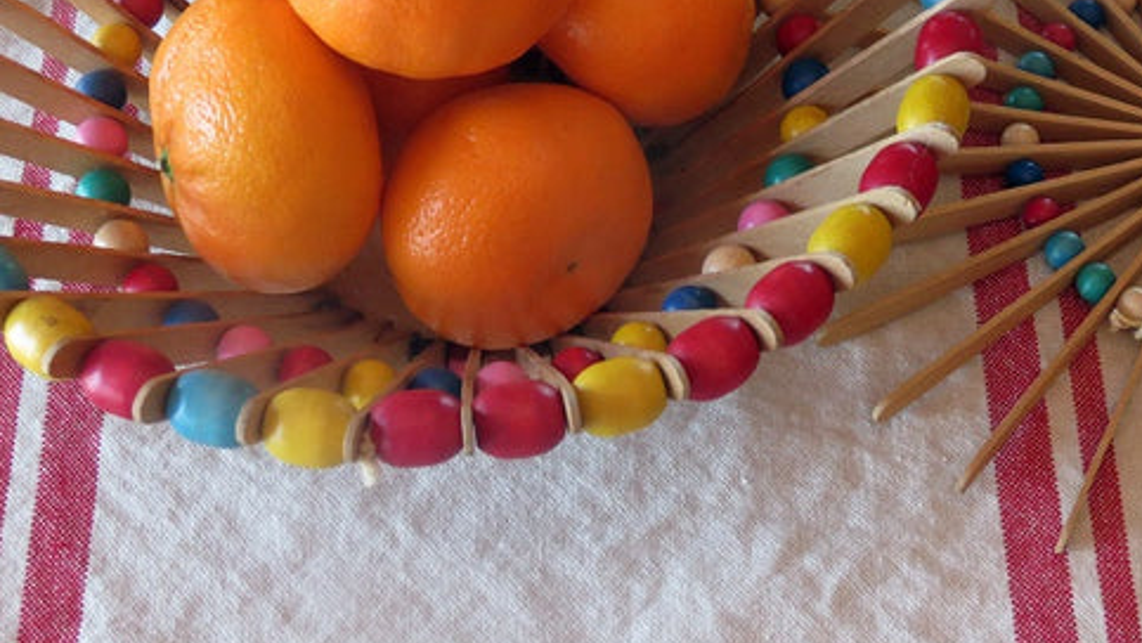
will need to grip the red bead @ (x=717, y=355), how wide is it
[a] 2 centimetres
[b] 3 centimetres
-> a
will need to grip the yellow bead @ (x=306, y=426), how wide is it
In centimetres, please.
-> 2 centimetres
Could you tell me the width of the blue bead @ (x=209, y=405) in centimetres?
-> 2 centimetres
